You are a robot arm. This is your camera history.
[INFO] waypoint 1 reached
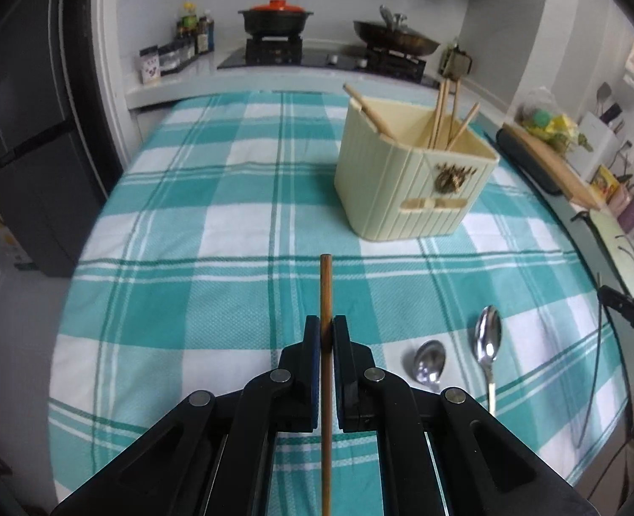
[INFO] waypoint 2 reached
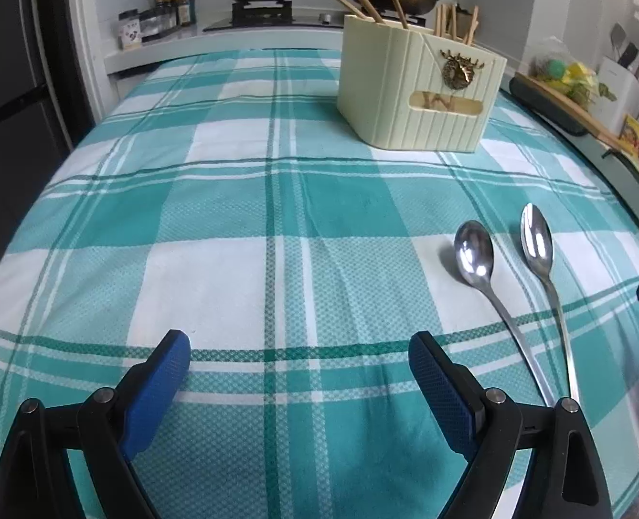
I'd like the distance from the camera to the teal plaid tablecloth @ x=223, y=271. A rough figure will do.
169 millimeters

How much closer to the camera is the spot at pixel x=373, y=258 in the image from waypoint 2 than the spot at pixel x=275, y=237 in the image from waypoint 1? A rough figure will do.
99 millimeters

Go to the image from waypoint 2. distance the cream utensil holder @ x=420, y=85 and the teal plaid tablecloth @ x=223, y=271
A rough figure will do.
230 millimeters

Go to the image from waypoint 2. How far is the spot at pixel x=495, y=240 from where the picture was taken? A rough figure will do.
208 millimeters

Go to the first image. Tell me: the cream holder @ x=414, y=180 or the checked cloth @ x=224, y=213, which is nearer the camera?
the cream holder

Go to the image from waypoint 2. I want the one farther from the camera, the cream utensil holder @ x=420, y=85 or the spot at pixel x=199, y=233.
the cream utensil holder @ x=420, y=85

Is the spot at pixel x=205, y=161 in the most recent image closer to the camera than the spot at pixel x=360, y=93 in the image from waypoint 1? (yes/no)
yes

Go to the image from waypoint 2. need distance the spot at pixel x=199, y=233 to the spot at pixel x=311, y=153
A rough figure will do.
132 millimeters

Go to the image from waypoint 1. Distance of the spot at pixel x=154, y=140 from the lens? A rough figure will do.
398 millimeters

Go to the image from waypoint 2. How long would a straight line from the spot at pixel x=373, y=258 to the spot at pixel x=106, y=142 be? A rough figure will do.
326 millimeters

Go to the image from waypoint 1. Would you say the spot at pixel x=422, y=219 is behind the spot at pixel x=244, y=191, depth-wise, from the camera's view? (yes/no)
no

